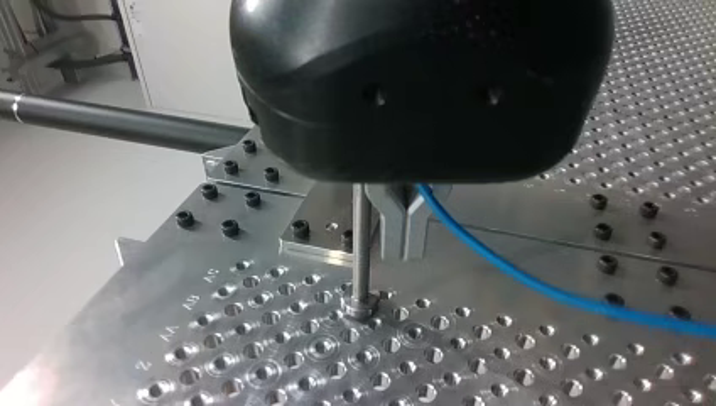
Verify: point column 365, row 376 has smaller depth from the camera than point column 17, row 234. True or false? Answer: True
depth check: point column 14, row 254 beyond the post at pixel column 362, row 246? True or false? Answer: True
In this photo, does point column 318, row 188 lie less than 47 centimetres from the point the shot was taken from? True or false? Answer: True
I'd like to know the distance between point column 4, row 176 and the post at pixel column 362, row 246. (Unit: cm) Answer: It comes to 174.7 centimetres.
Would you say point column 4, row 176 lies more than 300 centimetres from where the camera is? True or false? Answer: False
